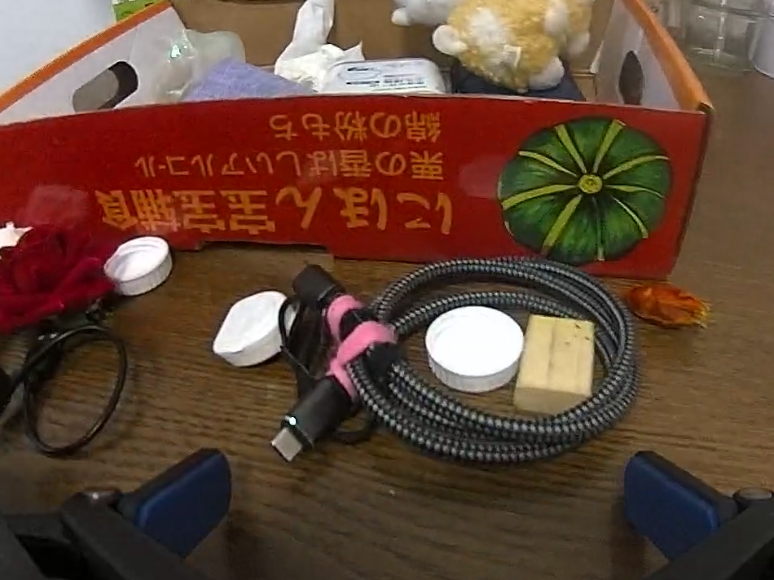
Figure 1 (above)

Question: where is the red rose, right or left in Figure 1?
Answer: Left.

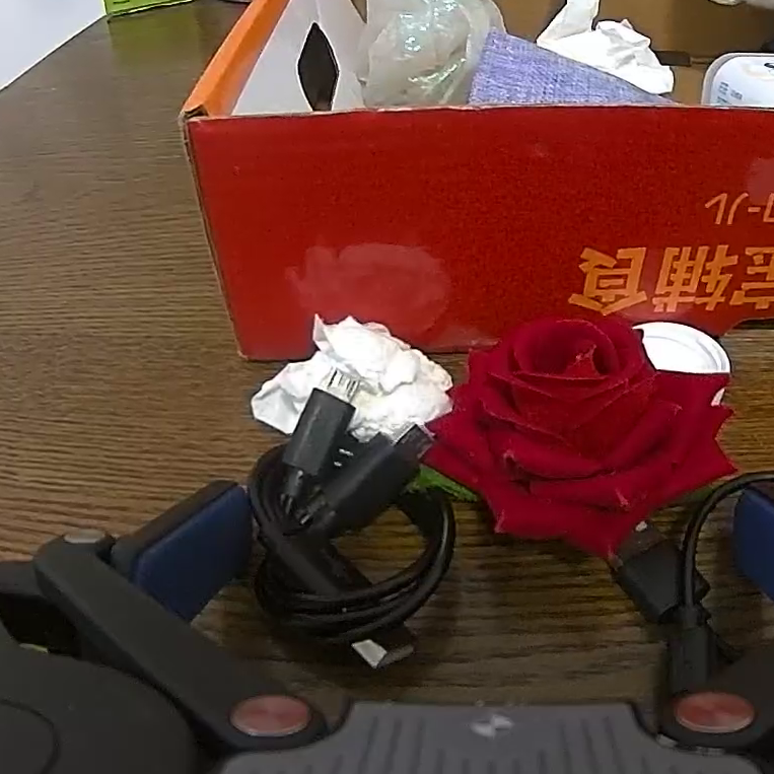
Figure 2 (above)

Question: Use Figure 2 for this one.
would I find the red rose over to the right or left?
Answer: Right.

